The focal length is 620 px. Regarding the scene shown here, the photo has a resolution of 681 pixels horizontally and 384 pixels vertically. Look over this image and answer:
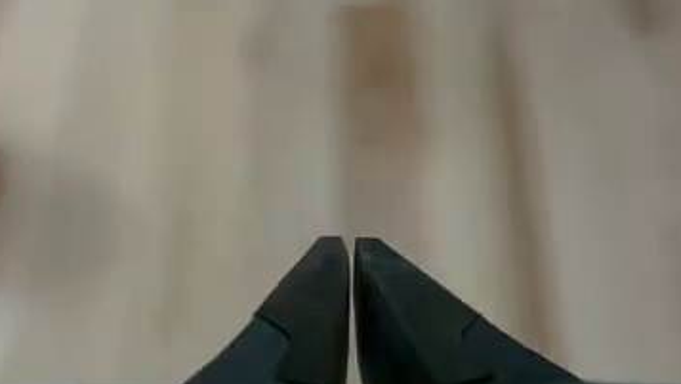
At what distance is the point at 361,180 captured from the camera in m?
0.273

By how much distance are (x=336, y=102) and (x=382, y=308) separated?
0.214m

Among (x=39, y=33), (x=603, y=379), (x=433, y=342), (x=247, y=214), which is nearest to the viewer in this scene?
(x=433, y=342)

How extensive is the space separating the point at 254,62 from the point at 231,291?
0.370 feet

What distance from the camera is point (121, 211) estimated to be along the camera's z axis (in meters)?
0.269

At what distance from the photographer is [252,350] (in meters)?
0.066

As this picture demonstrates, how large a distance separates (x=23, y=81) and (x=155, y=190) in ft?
0.315

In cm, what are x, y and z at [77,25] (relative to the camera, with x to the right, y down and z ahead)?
(-13.7, -8.6, 30.9)

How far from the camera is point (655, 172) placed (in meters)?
0.272

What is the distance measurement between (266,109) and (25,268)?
0.416ft

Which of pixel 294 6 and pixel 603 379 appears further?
pixel 294 6

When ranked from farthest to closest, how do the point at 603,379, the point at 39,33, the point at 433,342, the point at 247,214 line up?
1. the point at 39,33
2. the point at 247,214
3. the point at 603,379
4. the point at 433,342

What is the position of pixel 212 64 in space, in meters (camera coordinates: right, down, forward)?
(-0.063, -0.063, 0.298)

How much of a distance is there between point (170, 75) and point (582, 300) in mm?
209

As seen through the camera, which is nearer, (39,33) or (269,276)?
(269,276)

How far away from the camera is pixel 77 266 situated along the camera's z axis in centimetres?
25.9

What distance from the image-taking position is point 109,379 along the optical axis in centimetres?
24.1

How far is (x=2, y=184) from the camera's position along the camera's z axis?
274mm

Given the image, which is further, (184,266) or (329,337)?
(184,266)

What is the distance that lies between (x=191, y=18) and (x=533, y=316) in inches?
8.37

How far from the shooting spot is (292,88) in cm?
29.1

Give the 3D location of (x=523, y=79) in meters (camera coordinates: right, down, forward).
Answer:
(0.084, -0.053, 0.291)

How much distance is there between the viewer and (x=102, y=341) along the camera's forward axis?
24.7cm
